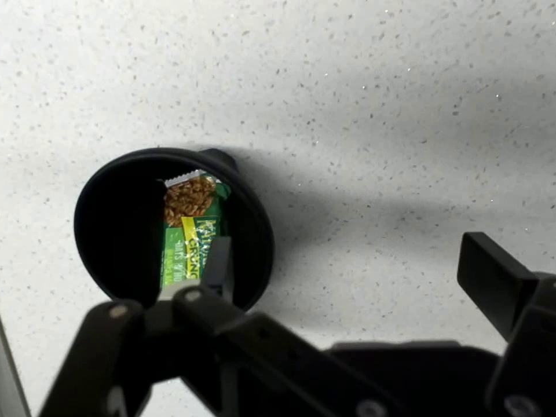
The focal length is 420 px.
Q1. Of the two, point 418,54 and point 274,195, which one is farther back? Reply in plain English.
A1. When point 418,54 and point 274,195 are compared by camera distance, the farther is point 274,195.

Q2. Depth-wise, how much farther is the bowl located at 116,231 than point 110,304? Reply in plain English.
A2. Relative to the camera, the bowl located at 116,231 is deeper than point 110,304 by 16.9 centimeters.

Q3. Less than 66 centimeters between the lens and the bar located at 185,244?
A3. Yes.

